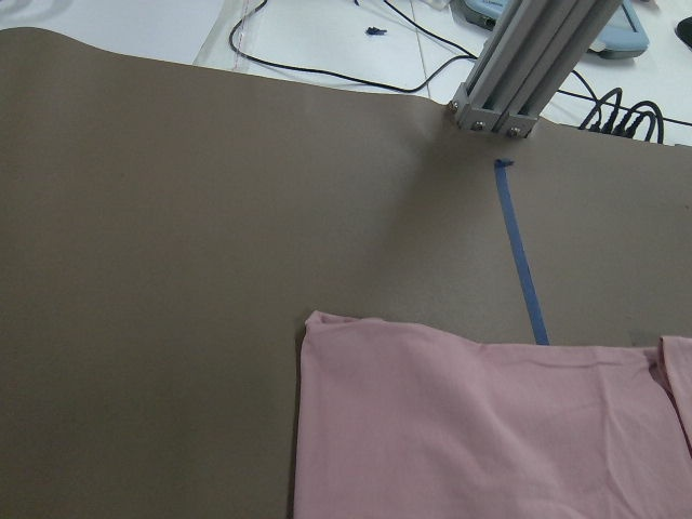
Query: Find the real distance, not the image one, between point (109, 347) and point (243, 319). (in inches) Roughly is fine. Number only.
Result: 3
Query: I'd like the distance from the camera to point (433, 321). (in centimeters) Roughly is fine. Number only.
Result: 32
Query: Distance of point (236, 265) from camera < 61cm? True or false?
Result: True.
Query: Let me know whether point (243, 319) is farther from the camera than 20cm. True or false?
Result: True.
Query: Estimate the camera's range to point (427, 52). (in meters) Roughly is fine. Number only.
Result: 0.66
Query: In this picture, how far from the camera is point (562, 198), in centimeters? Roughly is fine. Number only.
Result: 41
